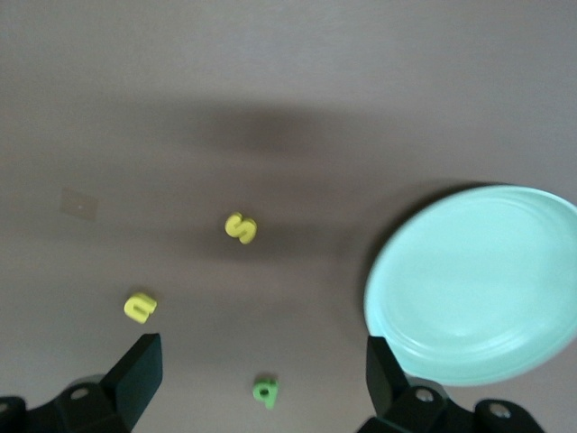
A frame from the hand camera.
Give me the fingertip distance to the green plate at [477, 283].
A: 11 cm
B: 6 cm
C: 23 cm
C
